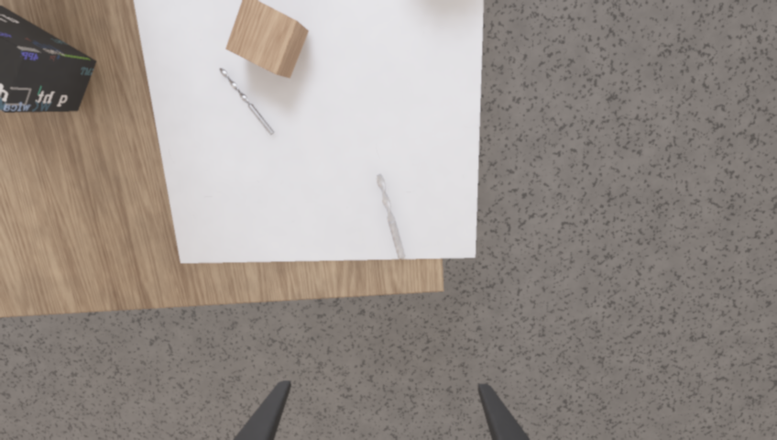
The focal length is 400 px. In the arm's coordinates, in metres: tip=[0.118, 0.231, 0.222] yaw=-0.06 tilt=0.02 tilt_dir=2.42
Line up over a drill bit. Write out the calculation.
Drill bit: at (390, 218)
Spot straight below the gripper: (391, 227)
Gap right in the picture ≈ 0.000 m
Gap up in the picture ≈ 0.008 m
Picture right, in the arm's axes = (cos(yaw), sin(yaw)) = (cos(-0.06), sin(-0.06)) = (0.998, -0.060)
Picture up, in the arm's axes = (-sin(yaw), cos(yaw)) = (0.060, 0.998)
Move = gap right · picture right + gap up · picture up = 0.000 · (0.998, -0.060) + 0.008 · (0.060, 0.998) = (0.000, 0.008) m
Target = tip + move = (0.118, 0.231) + (0.000, 0.008) = (0.118, 0.239) m
Distance to move = √(0.000² + 0.008²) = 0.008 m
Lined up before moving (within 0.02 m)? 0.008 < 0.02, so yes
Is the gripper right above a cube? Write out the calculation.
Cube: at (267, 38)
Spot straight below the gripper: (391, 227)
Gap right in the picture ≈ -0.097 m
Gap up in the picture ≈ 0.158 m
Picture right, in the arm's axes = (cos(yaw), sin(yaw)) = (cos(-0.06), sin(-0.06)) = (0.998, -0.060)
Picture up, in the arm's axes = (-sin(yaw), cos(yaw)) = (0.060, 0.998)
Move = gap right · picture right + gap up · picture up = -0.097 · (0.998, -0.060) + 0.158 · (0.060, 0.998) = (-0.087, 0.164) m
Target = tip + move = (0.118, 0.231) + (-0.087, 0.164) = (0.031, 0.395) m
Distance to move = √((-0.087)² + 0.164²) = 0.186 m
Lined up (within 0.02 m)? 0.186 ≥ 0.02, so no
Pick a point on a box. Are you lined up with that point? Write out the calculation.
Box: at (39, 69)
Spot straight below the gripper: (391, 227)
Gap right in the picture ≈ -0.269 m
Gap up in the picture ≈ 0.133 m
Picture right, in the arm's axes = (cos(yaw), sin(yaw)) = (cos(-0.06), sin(-0.06)) = (0.998, -0.060)
Picture up, in the arm's axes = (-sin(yaw), cos(yaw)) = (0.060, 0.998)
Move = gap right · picture right + gap up · picture up = -0.269 · (0.998, -0.060) + 0.133 · (0.060, 0.998) = (-0.260, 0.149) m
Target = tip + move = (0.118, 0.231) + (-0.260, 0.149) = (-0.142, 0.380) m
Distance to move = √((-0.260)² + 0.149²) = 0.300 m
Lined up (within 0.02 m)? 0.300 ≥ 0.02, so no
